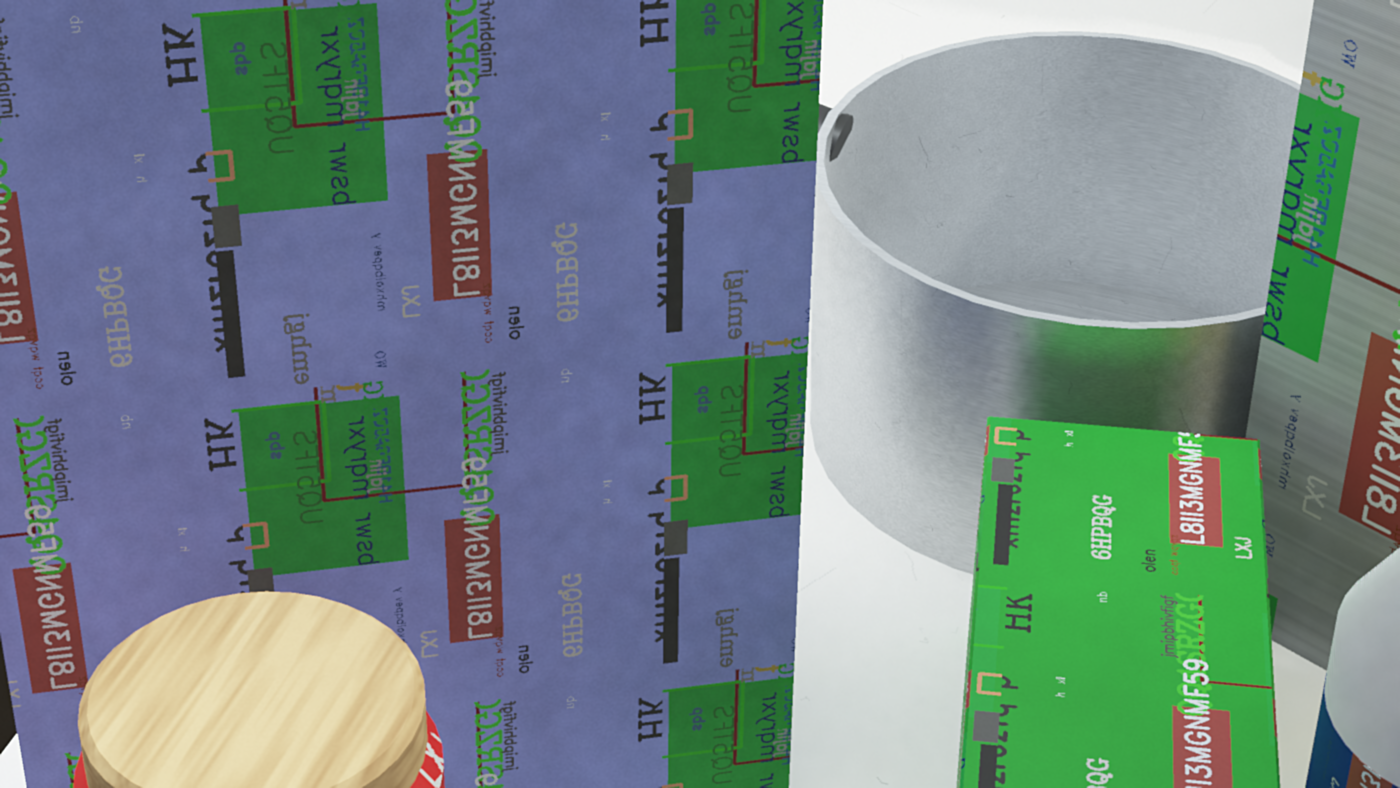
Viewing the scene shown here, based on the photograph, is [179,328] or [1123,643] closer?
[179,328]

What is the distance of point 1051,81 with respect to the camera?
35.70 inches

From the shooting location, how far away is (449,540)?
67.7 cm

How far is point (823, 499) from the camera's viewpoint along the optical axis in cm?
85.5

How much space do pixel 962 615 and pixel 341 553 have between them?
213 millimetres

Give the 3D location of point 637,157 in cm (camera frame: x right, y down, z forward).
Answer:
(-1.4, -5.2, 62.7)

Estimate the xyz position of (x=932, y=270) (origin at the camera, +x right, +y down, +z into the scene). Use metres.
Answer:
(0.077, -0.041, 0.933)

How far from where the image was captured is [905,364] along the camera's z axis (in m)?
0.800

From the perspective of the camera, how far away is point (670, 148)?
2.057ft

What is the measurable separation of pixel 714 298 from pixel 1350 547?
217 millimetres

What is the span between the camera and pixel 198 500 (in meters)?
0.655

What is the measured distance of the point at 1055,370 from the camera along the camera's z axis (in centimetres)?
77.4

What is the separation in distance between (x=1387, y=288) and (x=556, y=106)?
0.235 meters

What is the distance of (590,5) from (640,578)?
6.25 inches

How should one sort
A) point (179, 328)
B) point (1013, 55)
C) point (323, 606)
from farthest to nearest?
point (1013, 55)
point (179, 328)
point (323, 606)

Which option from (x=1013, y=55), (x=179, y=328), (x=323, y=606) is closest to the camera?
(x=323, y=606)

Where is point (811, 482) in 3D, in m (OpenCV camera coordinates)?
(0.034, 0.027, 0.861)

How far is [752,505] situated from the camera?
2.263ft

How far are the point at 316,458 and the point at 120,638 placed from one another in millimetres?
68

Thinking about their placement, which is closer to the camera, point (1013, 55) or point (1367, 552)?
point (1367, 552)

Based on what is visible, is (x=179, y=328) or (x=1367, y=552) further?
(x=1367, y=552)

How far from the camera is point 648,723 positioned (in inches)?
28.50

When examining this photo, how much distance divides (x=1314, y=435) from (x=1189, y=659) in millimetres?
105
